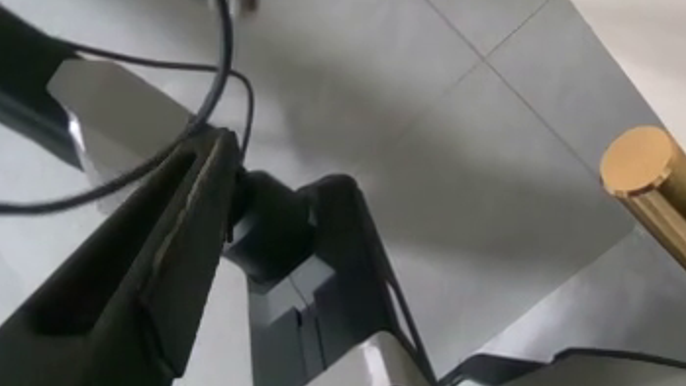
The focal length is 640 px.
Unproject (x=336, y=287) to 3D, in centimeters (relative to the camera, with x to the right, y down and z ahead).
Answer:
(-0.3, 8.6, 59.3)

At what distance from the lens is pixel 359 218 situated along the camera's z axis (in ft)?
2.053

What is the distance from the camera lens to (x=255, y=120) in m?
0.711

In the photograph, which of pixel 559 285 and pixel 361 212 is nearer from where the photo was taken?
pixel 361 212

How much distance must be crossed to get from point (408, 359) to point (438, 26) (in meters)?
0.334

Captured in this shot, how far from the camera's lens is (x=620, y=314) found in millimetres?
909

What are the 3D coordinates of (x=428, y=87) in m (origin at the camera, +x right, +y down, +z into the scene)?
(0.096, -0.117, 0.699)

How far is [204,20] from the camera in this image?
0.635 metres

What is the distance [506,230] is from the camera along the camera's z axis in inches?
34.60

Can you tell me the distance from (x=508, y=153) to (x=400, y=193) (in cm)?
14.5

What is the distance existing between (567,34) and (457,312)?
1.598 ft

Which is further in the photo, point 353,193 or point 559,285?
point 559,285

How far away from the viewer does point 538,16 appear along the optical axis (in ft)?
2.062

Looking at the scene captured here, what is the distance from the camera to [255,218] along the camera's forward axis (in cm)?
58.7

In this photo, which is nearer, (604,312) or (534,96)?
(534,96)

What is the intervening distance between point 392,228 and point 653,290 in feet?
1.295

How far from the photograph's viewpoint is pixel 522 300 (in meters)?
0.983

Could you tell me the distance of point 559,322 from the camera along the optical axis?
0.982m

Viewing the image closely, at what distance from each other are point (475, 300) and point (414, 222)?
20.5 centimetres

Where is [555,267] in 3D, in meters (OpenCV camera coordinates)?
(0.325, 0.115, 0.941)

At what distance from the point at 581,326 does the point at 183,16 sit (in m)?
0.717
